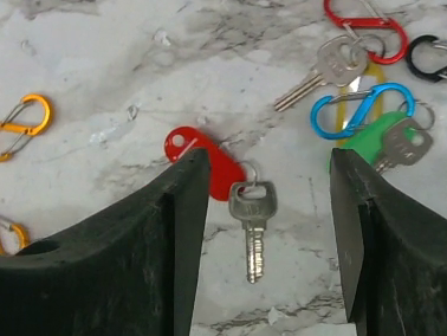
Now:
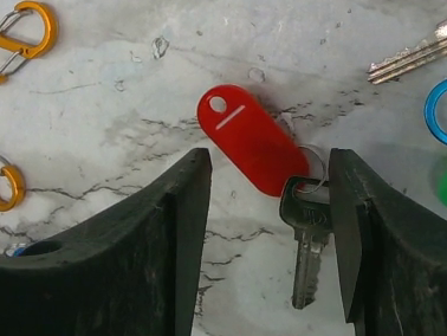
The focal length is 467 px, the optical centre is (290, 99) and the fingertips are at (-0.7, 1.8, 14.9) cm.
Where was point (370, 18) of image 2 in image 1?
[270, 71]
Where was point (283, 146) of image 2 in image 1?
[226, 164]
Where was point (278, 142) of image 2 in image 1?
[222, 161]
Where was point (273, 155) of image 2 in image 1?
[220, 171]
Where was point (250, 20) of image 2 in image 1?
[193, 84]
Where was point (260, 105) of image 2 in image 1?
[208, 138]
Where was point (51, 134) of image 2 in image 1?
[50, 192]
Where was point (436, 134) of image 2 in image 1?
[321, 134]
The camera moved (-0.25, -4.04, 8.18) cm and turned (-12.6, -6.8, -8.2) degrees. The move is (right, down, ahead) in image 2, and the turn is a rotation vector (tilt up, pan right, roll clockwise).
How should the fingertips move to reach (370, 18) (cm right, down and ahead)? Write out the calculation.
Match in image 1: (270, 71)
Lens distortion: small
Corrected for the turn = (270, 71) rotated by (12.6, 6.8, 8.2) degrees = (338, -34)
Shift in y = -34 − 18 = -52 px
Pixels from centre = -34 − 99 = -133 px
Depth = (focal length × move down − pixels from centre × move ahead) ÷ shift = (467 × (-4.04) − (-133) × 8.18) ÷ (-52) = (-1886.68 − (-1087.94)) ÷ (-52) = -798.74 ÷ (-52) = 15.4 cm
Right of the camera = (x − centre x) × depth ÷ focal length = (370 − 290) × 15.4 ÷ 467 = 2.6 cm
Down from the camera = (y − centre y) × depth ÷ focal length = (18 − 99) × 15.4 ÷ 467 = -2.7 cm
From the fingertips = (right, down, depth) − fingertips = (2.6, -2.7, 15.4) − (-0.7, 1.8, 14.9) = (3.3, -4.5, 0.5) cm
Would the fingertips close on that exact spot? no
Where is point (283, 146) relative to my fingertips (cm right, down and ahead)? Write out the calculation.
Match in image 1: (226, 164)
Lens distortion: small
Corrected for the turn = (226, 164) rotated by (12.6, 6.8, 8.2) degrees = (281, 55)
Shift in y = 55 − 146 = -91 px
Pixels from centre = 55 − 99 = -44 px
Depth = (focal length × move down − pixels from centre × move ahead) ÷ shift = (467 × (-4.04) − (-44) × 8.18) ÷ (-91) = (-1886.68 − (-359.92)) ÷ (-91) = -1526.76 ÷ (-91) = 16.8 cm
Right of the camera = (x − centre x) × depth ÷ focal length = (283 − 290) × 16.8 ÷ 467 = -0.3 cm
Down from the camera = (y − centre y) × depth ÷ focal length = (146 − 99) × 16.8 ÷ 467 = 1.7 cm
From the fingertips = (right, down, depth) − fingertips = (-0.3, 1.7, 16.8) − (-0.7, 1.8, 14.9) = (0.4, -0.1, 1.9) cm
Would the fingertips close on that exact spot? maybe
